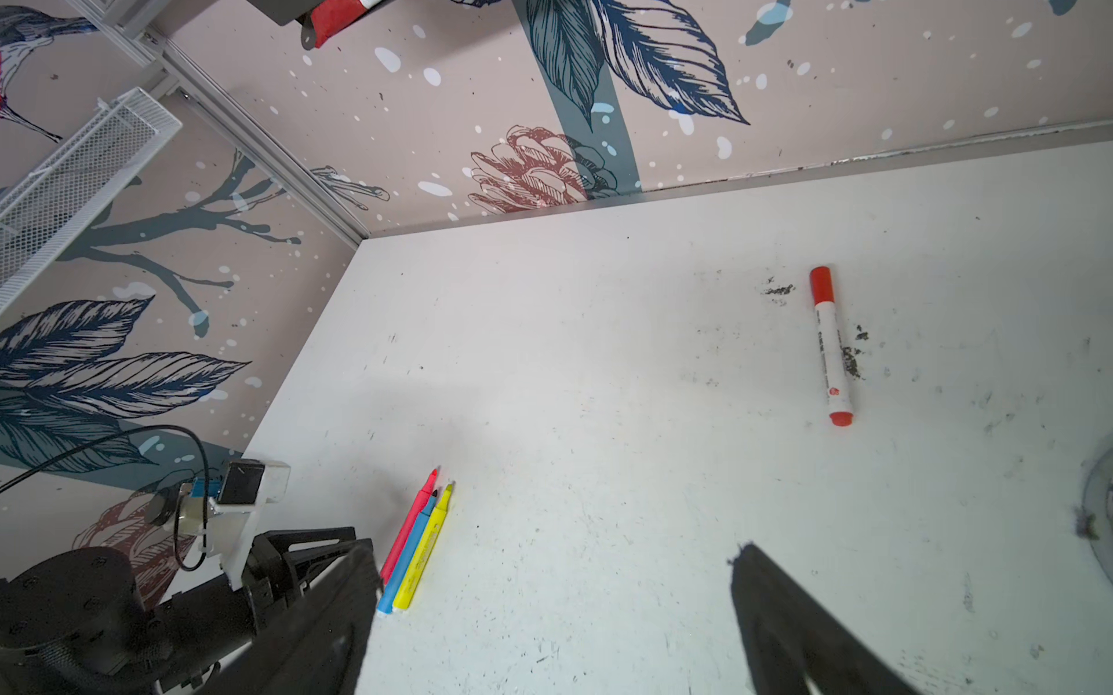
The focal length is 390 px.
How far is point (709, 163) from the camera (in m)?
0.509
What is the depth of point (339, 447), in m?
0.561
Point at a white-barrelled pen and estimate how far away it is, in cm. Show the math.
Position in the image: (830, 349)
Endpoints: (818, 266), (842, 426)
Size in pixels = sqrt((842 - 818)**2 + (426 - 266)**2) = 162 px
True size ~ 14.4 cm
Depth = focal length * true size / size in pixels = 390 * 14.4 / 162 = 34.7 cm
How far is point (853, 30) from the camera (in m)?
0.364
